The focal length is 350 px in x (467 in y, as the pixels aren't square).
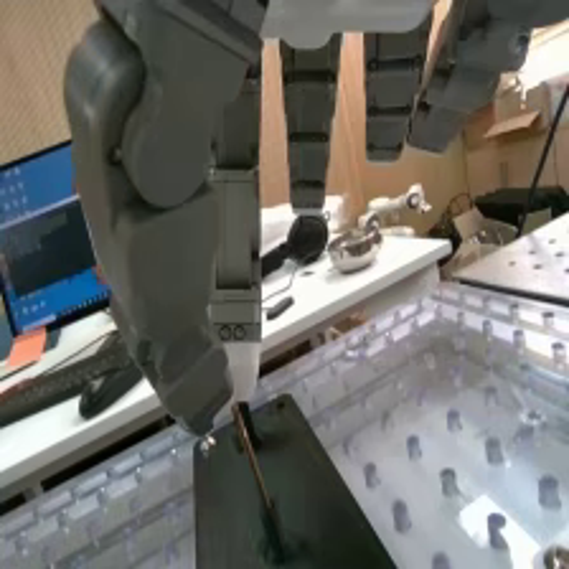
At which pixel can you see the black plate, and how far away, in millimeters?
[334,524], 137 millimeters

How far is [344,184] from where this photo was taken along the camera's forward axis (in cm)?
263.2

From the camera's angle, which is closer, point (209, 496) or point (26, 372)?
point (209, 496)

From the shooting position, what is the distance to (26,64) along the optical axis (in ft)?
7.093

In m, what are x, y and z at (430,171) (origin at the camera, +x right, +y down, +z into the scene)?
(1.191, -0.706, 2.907)

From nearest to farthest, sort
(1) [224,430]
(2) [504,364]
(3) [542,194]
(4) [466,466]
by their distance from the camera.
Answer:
(4) [466,466]
(2) [504,364]
(1) [224,430]
(3) [542,194]

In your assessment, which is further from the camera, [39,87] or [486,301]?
[39,87]

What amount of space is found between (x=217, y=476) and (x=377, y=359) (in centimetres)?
12.8

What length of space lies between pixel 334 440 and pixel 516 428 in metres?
0.088

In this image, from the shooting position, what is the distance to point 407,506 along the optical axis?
14.3 cm

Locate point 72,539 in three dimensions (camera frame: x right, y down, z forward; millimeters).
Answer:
(-125, 112, 200)

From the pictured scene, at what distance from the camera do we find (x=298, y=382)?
0.265 meters

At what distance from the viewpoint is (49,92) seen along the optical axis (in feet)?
7.246

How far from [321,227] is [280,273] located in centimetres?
14.0

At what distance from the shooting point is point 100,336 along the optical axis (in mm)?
999

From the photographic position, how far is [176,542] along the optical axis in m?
0.171

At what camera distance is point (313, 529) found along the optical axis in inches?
5.48

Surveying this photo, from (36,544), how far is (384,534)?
206 millimetres
